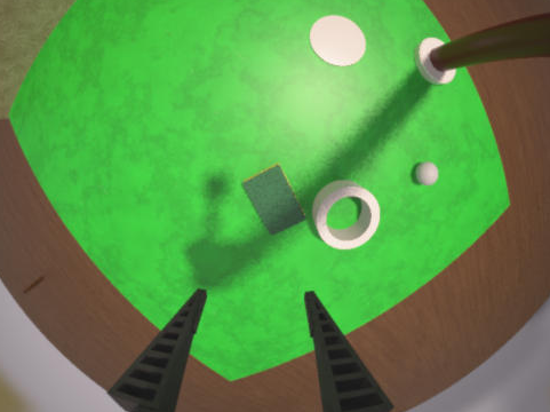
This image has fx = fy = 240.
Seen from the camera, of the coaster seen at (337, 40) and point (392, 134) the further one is point (392, 134).
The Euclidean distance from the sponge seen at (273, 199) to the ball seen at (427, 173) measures 0.267m.
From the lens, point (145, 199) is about 0.404m away.
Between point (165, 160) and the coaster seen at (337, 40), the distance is 0.359m.
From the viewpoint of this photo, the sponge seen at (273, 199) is 0.375m away.
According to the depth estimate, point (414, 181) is 0.390m from the camera.
